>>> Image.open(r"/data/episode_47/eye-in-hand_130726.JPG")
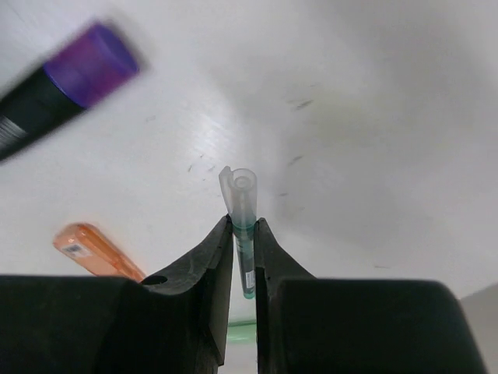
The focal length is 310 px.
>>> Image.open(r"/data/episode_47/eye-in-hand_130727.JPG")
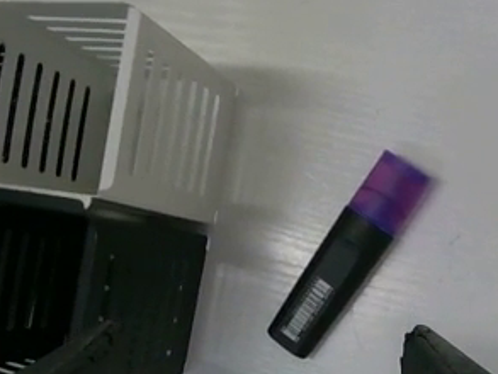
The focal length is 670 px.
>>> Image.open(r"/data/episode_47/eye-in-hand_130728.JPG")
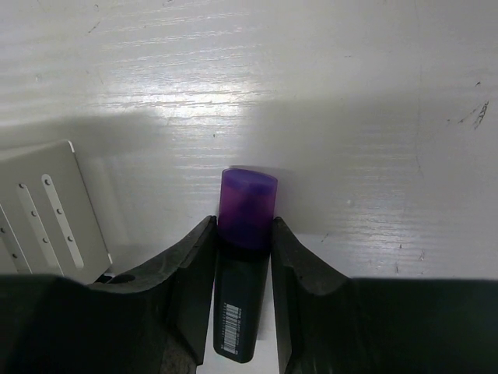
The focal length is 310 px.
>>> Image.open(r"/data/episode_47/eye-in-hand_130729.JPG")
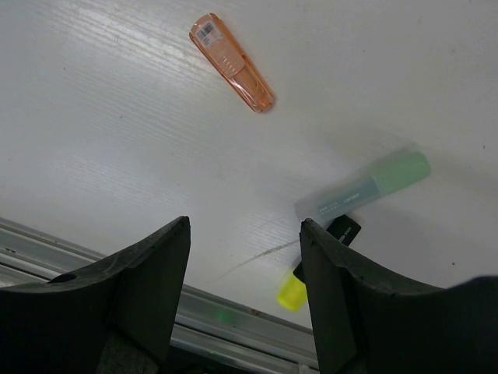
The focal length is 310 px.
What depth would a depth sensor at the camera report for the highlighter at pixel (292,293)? 28.8cm.
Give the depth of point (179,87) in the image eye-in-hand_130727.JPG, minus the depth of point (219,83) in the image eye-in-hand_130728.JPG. 16.6cm.
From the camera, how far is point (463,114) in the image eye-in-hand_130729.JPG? 25.6cm.
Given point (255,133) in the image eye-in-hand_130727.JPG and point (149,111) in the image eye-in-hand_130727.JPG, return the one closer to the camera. Point (149,111) in the image eye-in-hand_130727.JPG.
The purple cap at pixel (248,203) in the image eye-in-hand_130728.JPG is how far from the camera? 13.2cm.
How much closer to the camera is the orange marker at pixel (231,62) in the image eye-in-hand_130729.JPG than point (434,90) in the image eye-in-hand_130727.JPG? 7.9cm.
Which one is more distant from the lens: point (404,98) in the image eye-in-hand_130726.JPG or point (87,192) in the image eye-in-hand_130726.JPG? Point (87,192) in the image eye-in-hand_130726.JPG.
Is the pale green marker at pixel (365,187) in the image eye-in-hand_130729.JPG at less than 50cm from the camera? Yes.
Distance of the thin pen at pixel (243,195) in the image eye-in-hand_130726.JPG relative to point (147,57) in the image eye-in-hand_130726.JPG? 8.0cm.
